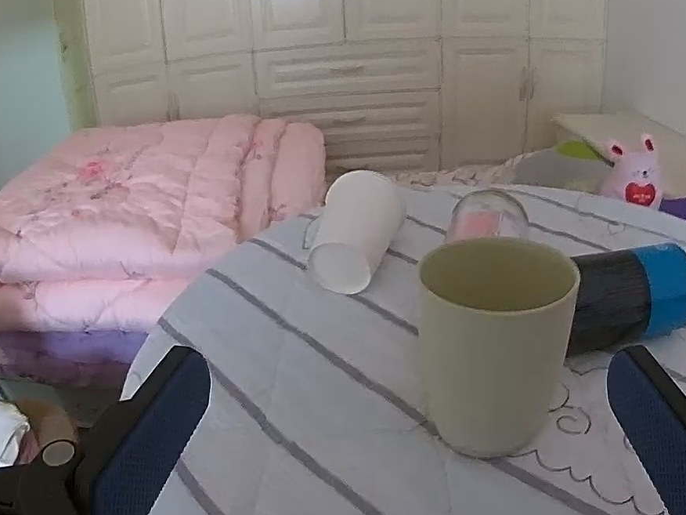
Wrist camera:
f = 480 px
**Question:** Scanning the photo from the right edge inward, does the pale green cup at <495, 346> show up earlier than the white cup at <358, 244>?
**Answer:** yes

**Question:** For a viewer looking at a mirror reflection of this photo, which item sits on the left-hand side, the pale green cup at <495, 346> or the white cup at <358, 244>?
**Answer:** the pale green cup

